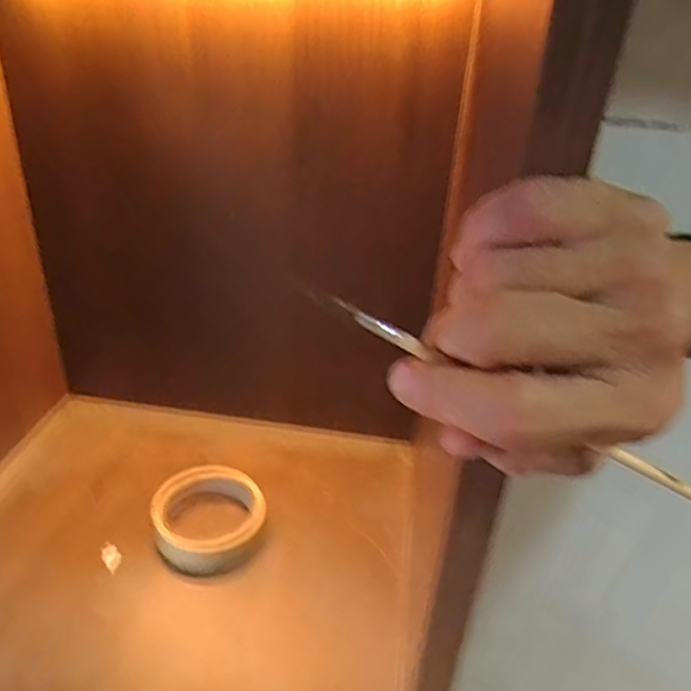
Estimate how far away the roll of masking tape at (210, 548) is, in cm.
51.9
